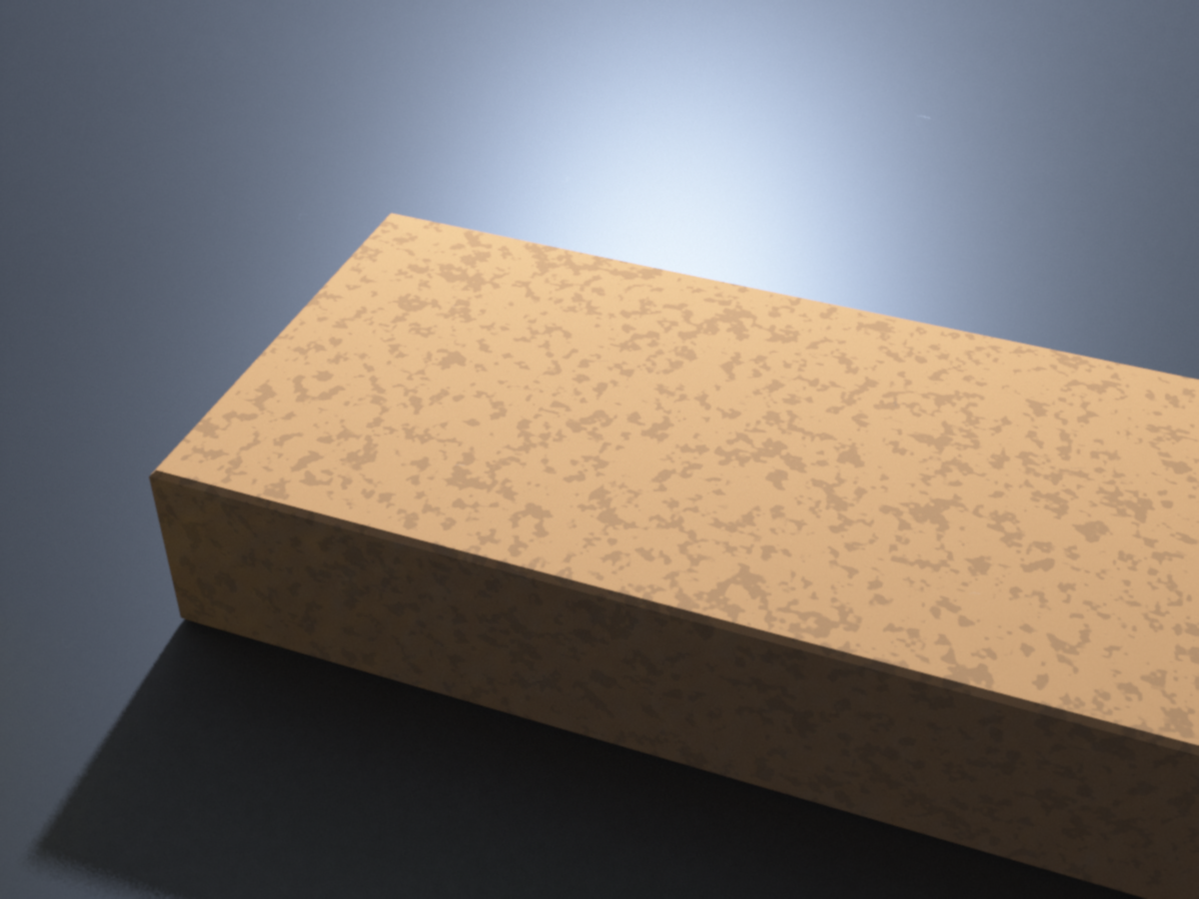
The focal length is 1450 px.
In this image, the depth of point <915, 129> is roughly 34 centimeters.
Point <63, 70> sits 36 centimeters from the camera.
From the camera's viewpoint, the closer of point <991, 330> and point <815, 708> is point <815, 708>.
The distance between the lens and point <660, 641> is 18 centimeters.
Point <726, 275> is at a depth of 29 centimeters.
Point <991, 664> appears at a camera distance of 17 centimeters.
As the crow flies, point <991, 664> to point <915, 129> is 20 centimeters.
In the real scene, point <660, 641> and point <991, 330> are separated by 13 centimeters, point to point.
